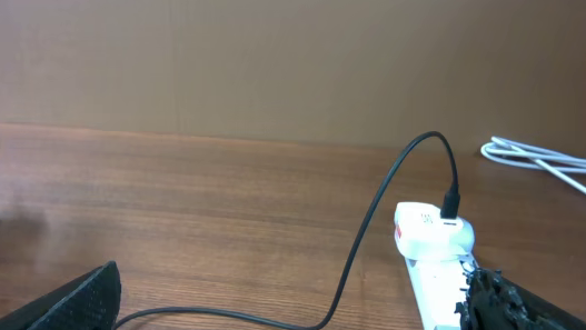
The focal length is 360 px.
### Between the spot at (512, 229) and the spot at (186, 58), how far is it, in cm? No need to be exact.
52 centimeters

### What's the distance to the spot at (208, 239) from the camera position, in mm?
392 millimeters

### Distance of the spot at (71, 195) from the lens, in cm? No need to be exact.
45 centimeters

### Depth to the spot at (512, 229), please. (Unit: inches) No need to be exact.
17 inches

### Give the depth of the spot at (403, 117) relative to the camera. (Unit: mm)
603 millimeters

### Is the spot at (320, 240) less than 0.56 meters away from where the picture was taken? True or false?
true

